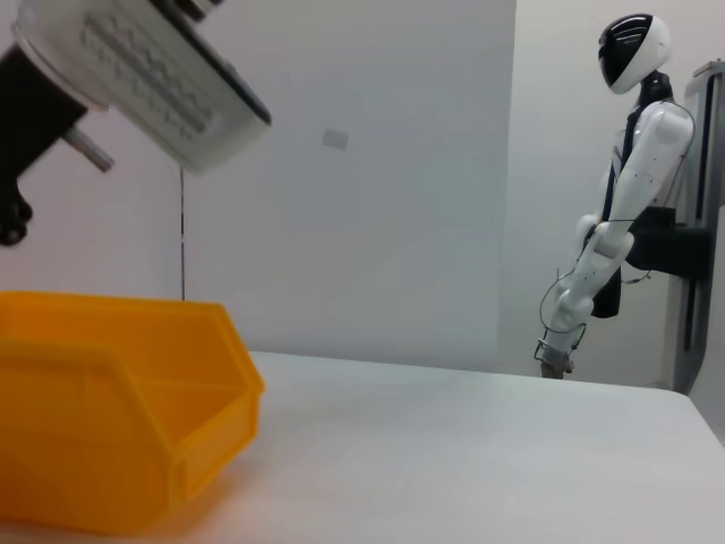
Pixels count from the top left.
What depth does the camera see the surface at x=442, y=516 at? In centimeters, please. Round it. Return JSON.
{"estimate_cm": 45}
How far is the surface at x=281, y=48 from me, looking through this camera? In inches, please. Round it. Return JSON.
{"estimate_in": 32}
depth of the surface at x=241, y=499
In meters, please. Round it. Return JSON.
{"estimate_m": 0.47}
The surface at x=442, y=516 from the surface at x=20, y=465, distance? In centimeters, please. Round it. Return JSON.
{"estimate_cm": 26}
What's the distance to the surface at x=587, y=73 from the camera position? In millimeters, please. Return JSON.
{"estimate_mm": 2271}
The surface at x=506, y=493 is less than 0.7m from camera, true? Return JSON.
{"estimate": true}
